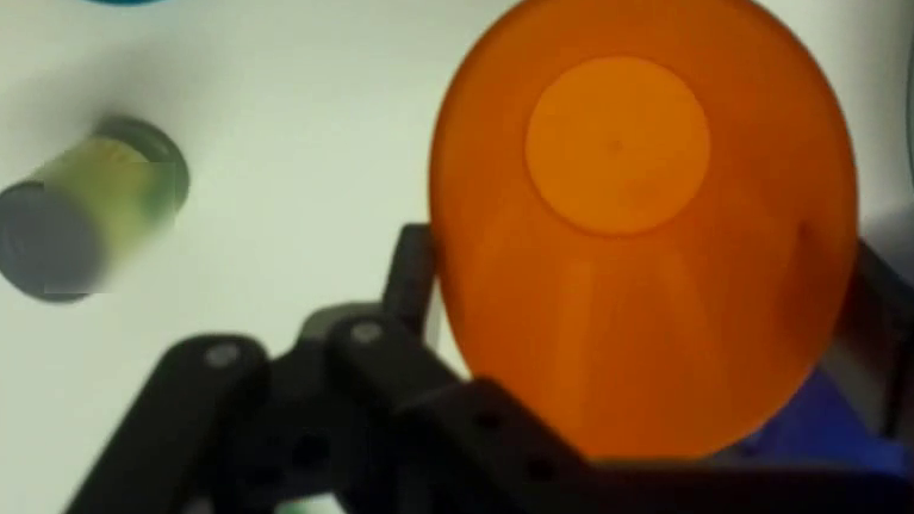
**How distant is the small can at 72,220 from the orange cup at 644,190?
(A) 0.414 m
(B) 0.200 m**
B

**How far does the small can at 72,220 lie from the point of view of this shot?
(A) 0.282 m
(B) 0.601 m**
A

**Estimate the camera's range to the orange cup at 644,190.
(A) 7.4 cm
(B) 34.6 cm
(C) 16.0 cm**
C

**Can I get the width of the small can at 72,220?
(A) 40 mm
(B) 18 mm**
A

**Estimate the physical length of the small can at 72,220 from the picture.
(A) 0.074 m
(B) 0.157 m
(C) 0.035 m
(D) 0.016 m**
A

